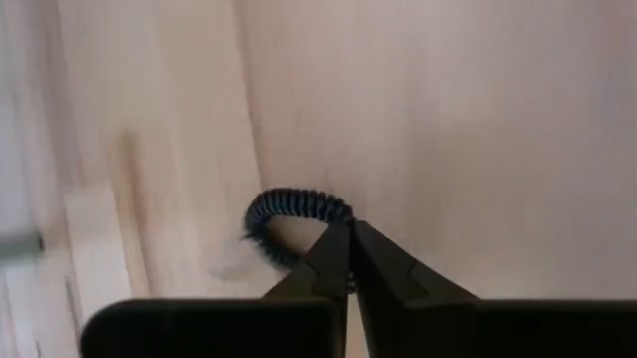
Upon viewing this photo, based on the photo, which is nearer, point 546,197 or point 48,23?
point 546,197

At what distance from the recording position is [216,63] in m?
0.146

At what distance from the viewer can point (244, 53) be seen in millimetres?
141

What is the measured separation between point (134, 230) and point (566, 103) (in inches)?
7.79

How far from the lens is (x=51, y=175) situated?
190 millimetres

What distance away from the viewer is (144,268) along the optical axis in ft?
0.559

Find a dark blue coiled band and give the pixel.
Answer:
(292, 221)

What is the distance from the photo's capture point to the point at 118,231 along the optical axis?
0.573 feet

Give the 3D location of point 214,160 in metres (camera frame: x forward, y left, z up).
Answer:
(0.150, 0.050, 0.010)

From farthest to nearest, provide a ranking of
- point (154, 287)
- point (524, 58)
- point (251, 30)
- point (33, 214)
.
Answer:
1. point (33, 214)
2. point (154, 287)
3. point (251, 30)
4. point (524, 58)

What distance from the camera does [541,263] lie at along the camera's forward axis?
10.9cm

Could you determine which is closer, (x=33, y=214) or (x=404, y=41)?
(x=404, y=41)

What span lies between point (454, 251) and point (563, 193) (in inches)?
1.58

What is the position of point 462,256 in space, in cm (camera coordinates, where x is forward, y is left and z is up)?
(11.7, -5.2, -2.7)

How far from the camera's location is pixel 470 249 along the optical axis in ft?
0.381

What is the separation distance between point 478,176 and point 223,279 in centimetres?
12.0

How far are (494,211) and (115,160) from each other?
182 mm

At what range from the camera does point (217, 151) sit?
149mm
